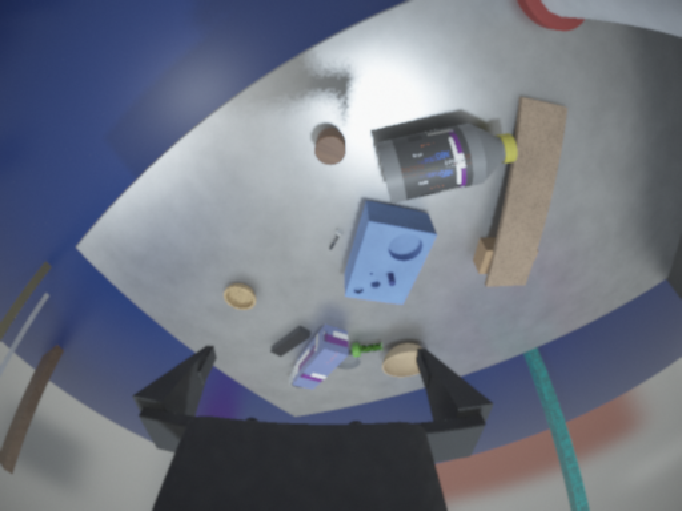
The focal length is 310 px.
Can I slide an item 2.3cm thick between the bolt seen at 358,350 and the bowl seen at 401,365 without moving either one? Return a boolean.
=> False
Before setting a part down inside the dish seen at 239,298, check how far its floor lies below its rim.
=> ~0.9cm.
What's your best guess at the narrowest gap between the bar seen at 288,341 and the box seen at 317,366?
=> ~1.3cm.
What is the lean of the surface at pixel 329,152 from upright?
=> ~90°.
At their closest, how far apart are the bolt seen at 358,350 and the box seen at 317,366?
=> ~1.9cm.
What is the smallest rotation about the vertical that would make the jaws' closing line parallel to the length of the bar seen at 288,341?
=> ~49°.
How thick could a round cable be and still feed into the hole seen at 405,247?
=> ~3.9cm.
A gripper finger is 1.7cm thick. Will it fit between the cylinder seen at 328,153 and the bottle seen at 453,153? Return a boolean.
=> True
